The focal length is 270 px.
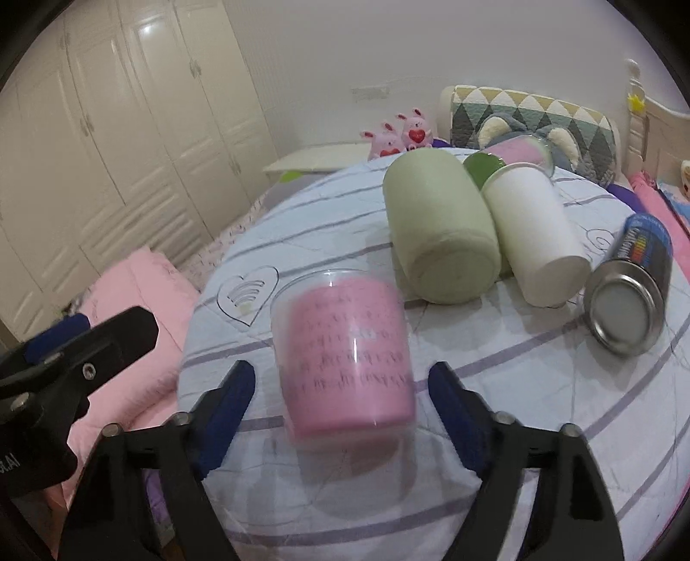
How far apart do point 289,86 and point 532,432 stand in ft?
6.293

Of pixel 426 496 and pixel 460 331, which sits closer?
pixel 426 496

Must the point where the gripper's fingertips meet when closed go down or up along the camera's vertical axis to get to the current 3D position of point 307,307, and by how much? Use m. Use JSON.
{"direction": "up", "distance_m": 0.031}

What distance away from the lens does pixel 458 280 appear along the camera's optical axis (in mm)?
152

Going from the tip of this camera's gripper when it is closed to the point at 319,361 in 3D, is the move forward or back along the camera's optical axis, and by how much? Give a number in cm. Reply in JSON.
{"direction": "back", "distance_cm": 3.0}

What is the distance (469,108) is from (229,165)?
156.8 centimetres

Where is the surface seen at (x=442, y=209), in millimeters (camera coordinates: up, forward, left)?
(51, 146, -61)

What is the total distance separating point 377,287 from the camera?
0.390 feet

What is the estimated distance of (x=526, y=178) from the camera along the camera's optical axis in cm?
14.4

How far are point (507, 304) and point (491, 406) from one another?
7.5 centimetres

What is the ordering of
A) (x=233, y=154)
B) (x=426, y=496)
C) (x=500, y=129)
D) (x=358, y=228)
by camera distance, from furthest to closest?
1. (x=233, y=154)
2. (x=500, y=129)
3. (x=358, y=228)
4. (x=426, y=496)

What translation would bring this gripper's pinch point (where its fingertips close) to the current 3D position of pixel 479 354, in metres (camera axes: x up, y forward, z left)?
(0.002, 0.009, -0.080)

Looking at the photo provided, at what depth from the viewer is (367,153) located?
1.203 meters

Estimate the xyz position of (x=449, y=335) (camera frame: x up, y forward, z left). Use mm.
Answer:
(-24, 154, -66)

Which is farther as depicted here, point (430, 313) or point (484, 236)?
point (430, 313)

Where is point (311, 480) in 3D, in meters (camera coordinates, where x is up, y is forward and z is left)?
(-0.093, 0.110, 0.015)

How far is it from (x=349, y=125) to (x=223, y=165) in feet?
2.984

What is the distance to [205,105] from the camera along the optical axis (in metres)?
1.273

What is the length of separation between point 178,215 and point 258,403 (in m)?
1.771

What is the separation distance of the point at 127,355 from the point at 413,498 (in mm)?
132

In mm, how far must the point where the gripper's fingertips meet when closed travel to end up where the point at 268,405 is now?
57

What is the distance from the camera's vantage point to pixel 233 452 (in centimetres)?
12.7

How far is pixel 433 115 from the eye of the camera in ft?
3.278

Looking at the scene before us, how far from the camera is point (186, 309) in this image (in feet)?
2.069

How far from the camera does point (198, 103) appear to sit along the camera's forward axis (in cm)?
122.6

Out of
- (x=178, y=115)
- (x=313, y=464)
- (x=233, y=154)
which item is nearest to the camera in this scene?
(x=313, y=464)
